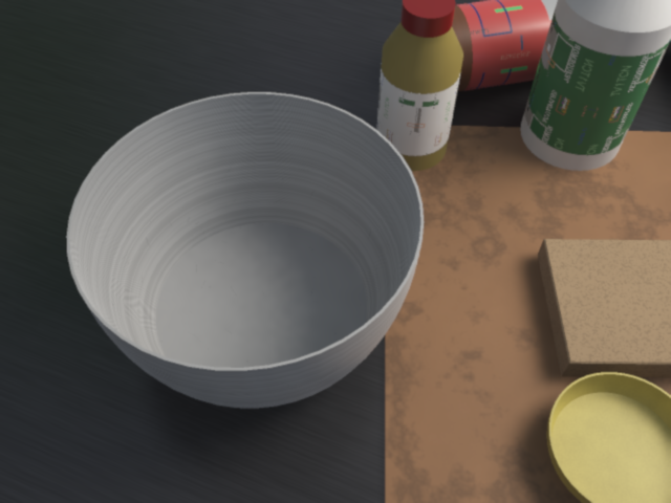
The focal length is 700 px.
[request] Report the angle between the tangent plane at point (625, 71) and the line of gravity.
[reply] 0 degrees
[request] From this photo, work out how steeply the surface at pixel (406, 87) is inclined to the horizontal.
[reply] 90 degrees
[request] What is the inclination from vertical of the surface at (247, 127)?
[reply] 6 degrees
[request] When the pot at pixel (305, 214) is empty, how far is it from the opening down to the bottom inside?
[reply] 8.7 centimeters
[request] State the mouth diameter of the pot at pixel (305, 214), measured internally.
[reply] 16.8 centimeters
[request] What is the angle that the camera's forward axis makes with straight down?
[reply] 36 degrees
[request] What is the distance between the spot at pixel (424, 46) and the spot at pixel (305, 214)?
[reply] 12.3 centimeters
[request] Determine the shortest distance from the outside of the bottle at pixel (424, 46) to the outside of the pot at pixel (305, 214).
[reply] 5.5 centimeters
